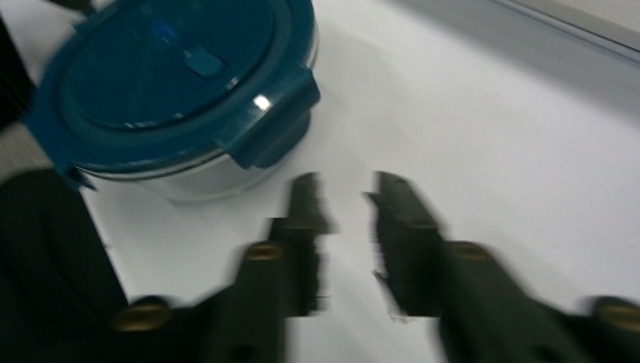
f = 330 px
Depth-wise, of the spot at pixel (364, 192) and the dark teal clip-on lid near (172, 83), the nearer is the dark teal clip-on lid near (172, 83).
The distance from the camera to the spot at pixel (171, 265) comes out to 0.184 m.
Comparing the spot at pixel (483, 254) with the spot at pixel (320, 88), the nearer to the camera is the spot at pixel (483, 254).
